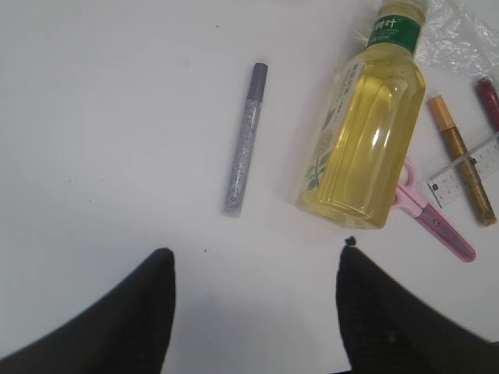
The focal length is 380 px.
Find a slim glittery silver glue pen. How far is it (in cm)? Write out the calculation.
Pixel: (245, 140)
Edges: (230, 216), (260, 63)
Apparent span = √((260 − 230)² + (216 − 63)²) = 156 px
Actual span ≈ 12.8 cm
Depth = focal length × actual span ÷ apparent span = 380 × 12.8 ÷ 156 = 31.2 cm
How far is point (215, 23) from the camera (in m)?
0.324
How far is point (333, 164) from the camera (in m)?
0.278
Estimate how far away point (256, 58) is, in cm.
32.9
